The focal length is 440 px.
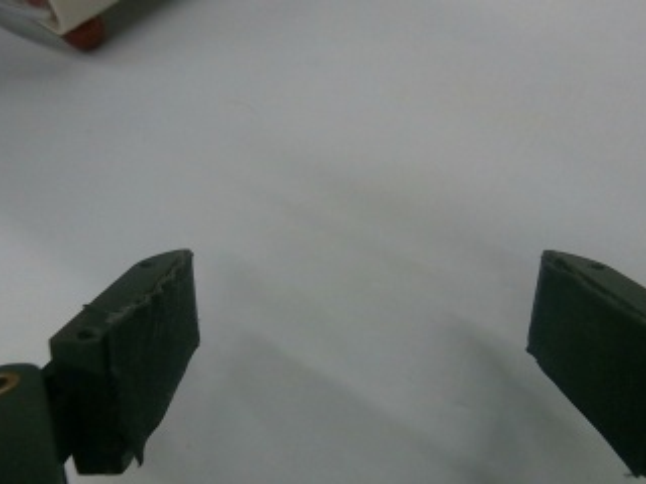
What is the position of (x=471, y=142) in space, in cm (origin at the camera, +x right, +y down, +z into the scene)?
(5.1, -3.5, 15.2)

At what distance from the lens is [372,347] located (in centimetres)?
11.4

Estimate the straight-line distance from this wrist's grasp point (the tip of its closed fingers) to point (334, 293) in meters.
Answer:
0.014

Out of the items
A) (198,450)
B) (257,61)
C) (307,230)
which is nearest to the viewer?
(198,450)

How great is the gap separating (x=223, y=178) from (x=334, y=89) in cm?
5.7

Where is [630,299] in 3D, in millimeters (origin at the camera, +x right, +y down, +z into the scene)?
(50, 9, 70)

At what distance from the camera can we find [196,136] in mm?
153

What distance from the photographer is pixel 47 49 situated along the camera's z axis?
0.591 feet

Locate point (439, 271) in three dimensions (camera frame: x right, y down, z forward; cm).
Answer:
(3.3, 0.8, 12.6)

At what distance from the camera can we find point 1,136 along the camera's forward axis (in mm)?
154

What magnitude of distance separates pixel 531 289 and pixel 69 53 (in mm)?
194

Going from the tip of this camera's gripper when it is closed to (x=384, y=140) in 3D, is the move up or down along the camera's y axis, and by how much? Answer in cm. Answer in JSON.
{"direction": "up", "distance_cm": 4.2}

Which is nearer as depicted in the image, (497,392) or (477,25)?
(497,392)

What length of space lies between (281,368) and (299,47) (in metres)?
0.131

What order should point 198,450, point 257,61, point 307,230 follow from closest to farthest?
point 198,450, point 307,230, point 257,61

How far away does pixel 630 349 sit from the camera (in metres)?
0.066

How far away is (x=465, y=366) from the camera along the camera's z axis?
11.2cm

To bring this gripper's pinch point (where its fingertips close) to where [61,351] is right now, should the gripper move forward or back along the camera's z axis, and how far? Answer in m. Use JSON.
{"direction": "back", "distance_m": 0.052}

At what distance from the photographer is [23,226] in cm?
13.4

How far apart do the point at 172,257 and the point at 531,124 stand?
13.3 centimetres

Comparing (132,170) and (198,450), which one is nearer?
(198,450)

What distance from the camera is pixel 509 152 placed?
0.490ft

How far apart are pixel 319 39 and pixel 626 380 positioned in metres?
0.163

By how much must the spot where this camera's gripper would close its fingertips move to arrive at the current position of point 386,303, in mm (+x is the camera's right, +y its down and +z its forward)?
(9, 10, 8)

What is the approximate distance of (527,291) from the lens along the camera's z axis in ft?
0.402

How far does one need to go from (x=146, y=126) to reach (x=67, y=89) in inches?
1.57
